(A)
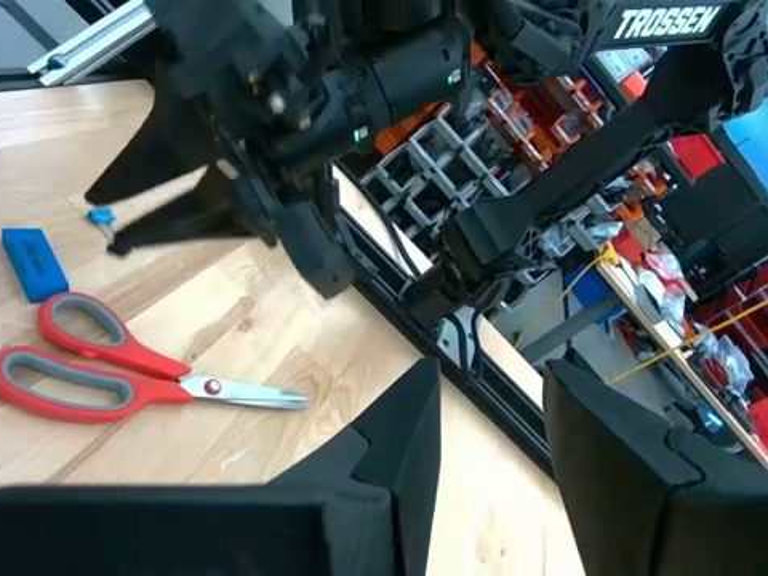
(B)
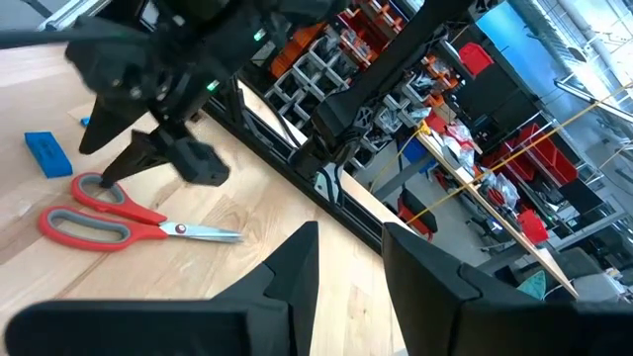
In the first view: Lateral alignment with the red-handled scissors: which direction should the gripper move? left
